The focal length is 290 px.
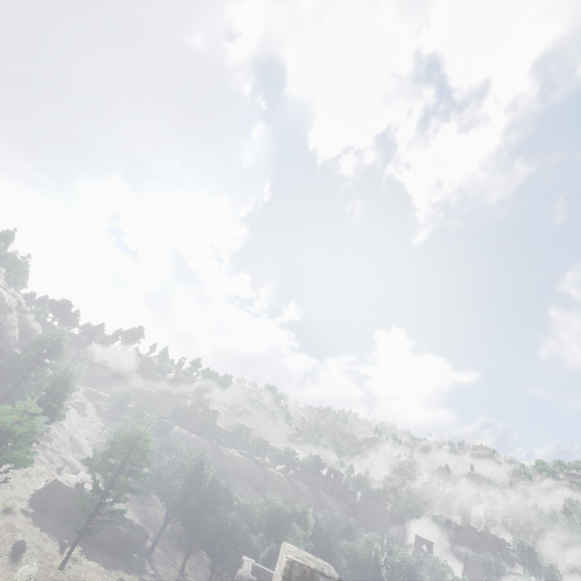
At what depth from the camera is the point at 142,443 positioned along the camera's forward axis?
90.0ft

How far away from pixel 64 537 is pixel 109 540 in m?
5.28

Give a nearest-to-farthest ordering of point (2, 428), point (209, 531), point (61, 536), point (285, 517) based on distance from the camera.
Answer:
point (2, 428) < point (61, 536) < point (209, 531) < point (285, 517)

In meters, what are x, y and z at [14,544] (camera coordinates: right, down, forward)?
(-20.66, 19.02, 21.78)

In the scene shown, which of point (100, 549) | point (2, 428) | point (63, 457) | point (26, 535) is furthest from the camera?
point (63, 457)

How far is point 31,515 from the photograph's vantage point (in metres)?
26.5

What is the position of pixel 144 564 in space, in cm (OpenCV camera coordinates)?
(-1588, 2983, 3166)

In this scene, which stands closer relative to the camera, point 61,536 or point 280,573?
point 280,573

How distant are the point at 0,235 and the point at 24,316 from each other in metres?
23.2

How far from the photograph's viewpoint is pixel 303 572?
20.0 ft

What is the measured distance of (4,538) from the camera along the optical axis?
22.0 metres

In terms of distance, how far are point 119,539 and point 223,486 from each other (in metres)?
12.5

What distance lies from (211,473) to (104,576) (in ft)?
49.7

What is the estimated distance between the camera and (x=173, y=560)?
39156 mm

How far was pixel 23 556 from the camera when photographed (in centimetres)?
2156

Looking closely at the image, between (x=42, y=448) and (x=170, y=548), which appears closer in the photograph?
(x=42, y=448)

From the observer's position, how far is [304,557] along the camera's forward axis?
21.7 ft

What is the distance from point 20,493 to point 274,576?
118 ft

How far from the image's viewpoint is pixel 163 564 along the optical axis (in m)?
35.9

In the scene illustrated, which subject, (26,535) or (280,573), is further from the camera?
(26,535)

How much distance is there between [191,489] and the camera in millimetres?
38531

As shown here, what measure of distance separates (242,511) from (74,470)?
24613 mm

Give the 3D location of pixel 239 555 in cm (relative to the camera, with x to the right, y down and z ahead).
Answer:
(-652, 3362, 3691)
